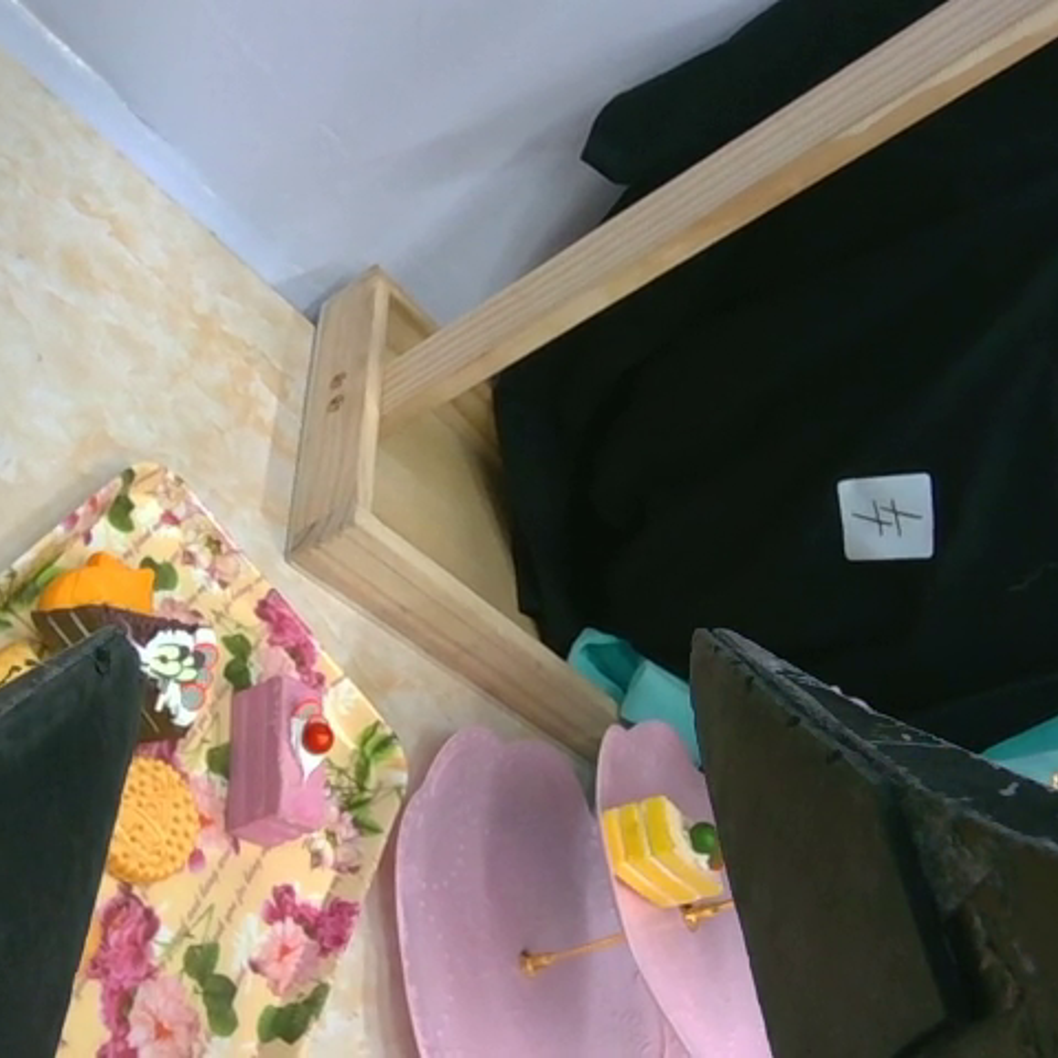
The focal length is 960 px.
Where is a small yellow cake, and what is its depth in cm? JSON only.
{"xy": [660, 865], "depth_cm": 42.2}
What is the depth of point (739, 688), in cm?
12.7
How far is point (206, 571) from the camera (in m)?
0.463
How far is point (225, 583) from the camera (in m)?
0.469
